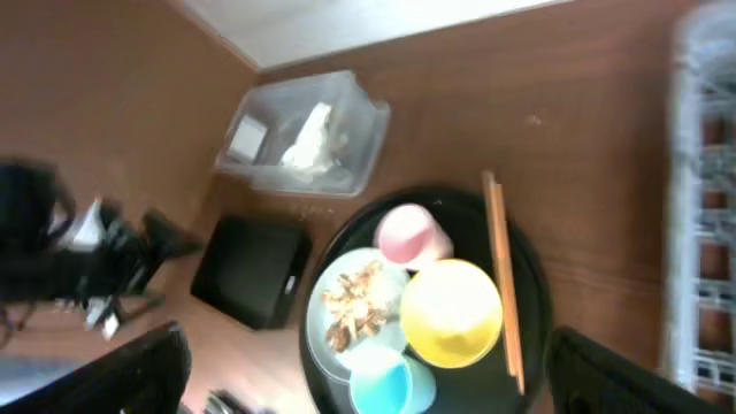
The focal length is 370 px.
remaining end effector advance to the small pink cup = 33.1 centimeters.
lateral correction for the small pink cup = Right.
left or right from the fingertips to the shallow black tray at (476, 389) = Right.
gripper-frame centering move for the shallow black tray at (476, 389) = Right 12.4 centimeters, then down 29.0 centimeters.
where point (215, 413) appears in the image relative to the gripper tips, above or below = Below.
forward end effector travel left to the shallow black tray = 22.4 centimeters.
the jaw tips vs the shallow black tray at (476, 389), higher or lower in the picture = Higher.
